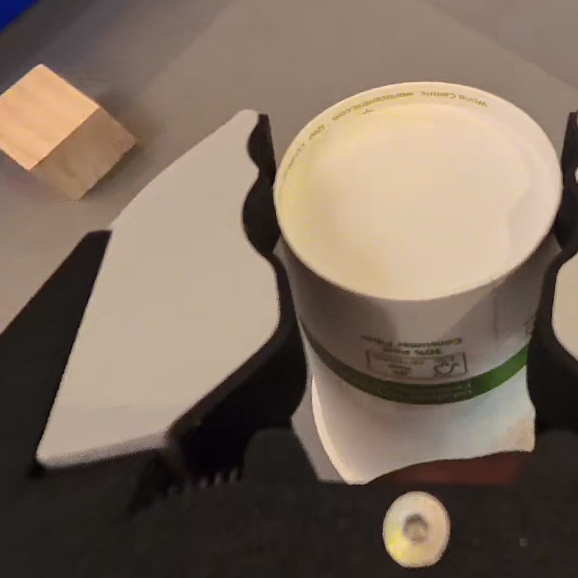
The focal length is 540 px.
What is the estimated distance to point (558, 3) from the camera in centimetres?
26.3

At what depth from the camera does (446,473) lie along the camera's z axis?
0.164 metres

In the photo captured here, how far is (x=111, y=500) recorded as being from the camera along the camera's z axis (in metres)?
0.067

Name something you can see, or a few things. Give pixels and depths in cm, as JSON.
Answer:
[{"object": "upside-down white cup", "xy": [417, 213], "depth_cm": 11.2}]

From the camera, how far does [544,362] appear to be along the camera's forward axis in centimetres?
7.0

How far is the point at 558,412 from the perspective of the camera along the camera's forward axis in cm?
7.3

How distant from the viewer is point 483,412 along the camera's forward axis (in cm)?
13.6
